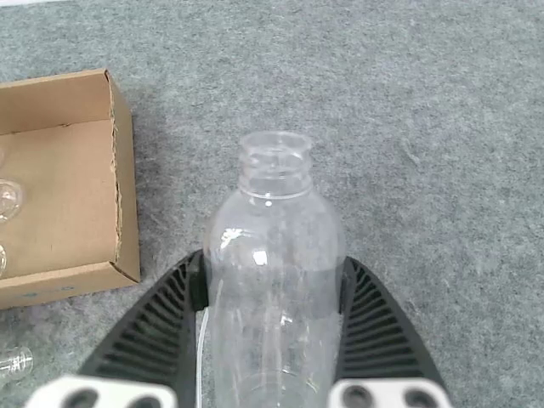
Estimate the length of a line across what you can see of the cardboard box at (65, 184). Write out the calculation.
Real span: about 16.1 cm
Edge pixels: (61, 74), (70, 296)
Apparent span = sqrt((70 - 61)^2 + (296 - 74)^2) = 222 px
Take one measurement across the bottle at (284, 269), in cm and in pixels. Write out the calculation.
Real span: about 4.5 cm
Edge pixels: (207, 269), (341, 269)
Apparent span = 341 - 207 = 134 px
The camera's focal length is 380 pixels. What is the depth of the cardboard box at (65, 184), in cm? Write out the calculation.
Depth = focal length * real span / apparent span = 380 * 16.1 / 222 = 27.6 cm
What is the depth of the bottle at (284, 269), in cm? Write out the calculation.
Depth = focal length * real span / apparent span = 380 * 4.5 / 134 = 12.8 cm
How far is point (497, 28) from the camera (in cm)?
35.7
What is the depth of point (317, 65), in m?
0.34
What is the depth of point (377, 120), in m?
0.32
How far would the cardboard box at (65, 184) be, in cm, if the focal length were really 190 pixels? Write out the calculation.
Depth = focal length * real span / apparent span = 190 * 16.1 / 222 = 13.8 cm
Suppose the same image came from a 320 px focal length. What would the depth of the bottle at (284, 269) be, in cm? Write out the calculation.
Depth = focal length * real span / apparent span = 320 * 4.5 / 134 = 10.7 cm
